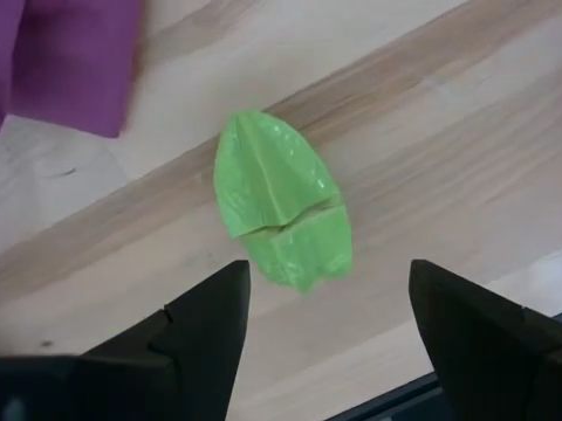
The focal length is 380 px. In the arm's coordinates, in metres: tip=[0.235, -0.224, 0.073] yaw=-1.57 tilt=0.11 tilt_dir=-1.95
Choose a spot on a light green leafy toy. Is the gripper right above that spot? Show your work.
Light green leafy toy: pixel (283, 211)
Going straight down, the gripper lands at: (315, 229)
Error right in the picture ≈ -0.012 m
Error up in the picture ≈ 0.006 m
Picture right, in the arm's axes = (cos(yaw), sin(yaw)) = (cos(-1.57), sin(-1.57)) = (0.001, -1.000)
Picture up, in the arm's axes = (-sin(yaw), cos(yaw)) = (1.000, 0.001)
Move = error right · picture right + error up · picture up = -0.012 · (0.001, -1.000) + 0.006 · (1.000, 0.001) = (0.006, 0.012) m
Target = tip + move = (0.235, -0.224) + (0.006, 0.012) = (0.241, -0.212) m
Distance to move = √(0.006² + 0.012²) = 0.013 m
Lined up (within 0.02 m)? 0.013 < 0.02, so yes
